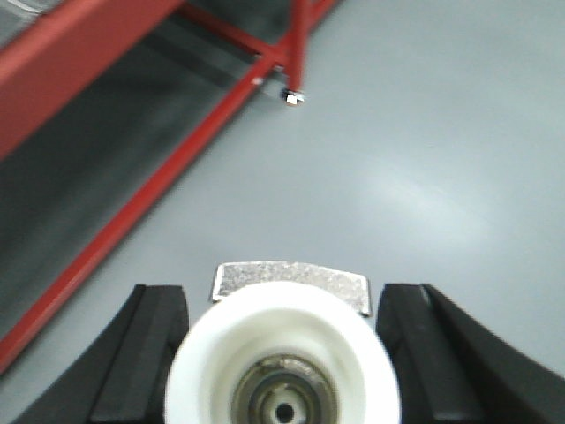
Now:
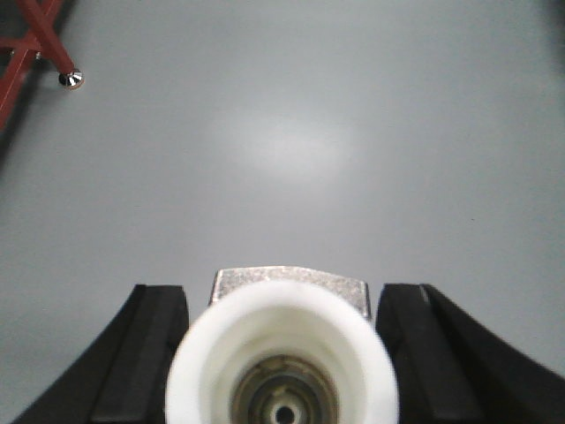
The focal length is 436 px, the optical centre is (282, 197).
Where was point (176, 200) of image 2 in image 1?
[310, 234]
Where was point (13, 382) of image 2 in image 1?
hidden
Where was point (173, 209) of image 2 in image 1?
[305, 243]
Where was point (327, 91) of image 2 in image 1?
[494, 165]
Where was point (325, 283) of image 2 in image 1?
moved
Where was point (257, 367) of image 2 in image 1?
moved
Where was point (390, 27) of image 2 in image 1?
out of view
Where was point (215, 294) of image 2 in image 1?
moved
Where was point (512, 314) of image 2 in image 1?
out of view
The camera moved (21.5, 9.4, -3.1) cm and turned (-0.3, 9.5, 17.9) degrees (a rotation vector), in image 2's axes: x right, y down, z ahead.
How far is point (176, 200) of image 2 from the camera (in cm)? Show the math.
Match in image 1: (310, 234)
Lens distortion: small
With the camera's turn undone = (310, 234) rotated by (0.3, -9.5, -17.9) degrees = (248, 233)
Disparity in x = 248 - 176 = 72 px
Pixels from centre = 248 - 282 = -34 px
Depth = (focal length × move right - pixels from centre × move ahead) / disparity = (436 × 21.5 - (-34) × (-3.1)) / 72 = (9374 - 105.4) / 72 = 9268.6 / 72 = 128.7 cm
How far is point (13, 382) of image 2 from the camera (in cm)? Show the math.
Match in image 1: hidden, so can't triangulate
Estimated depth ≈ 105.1 cm
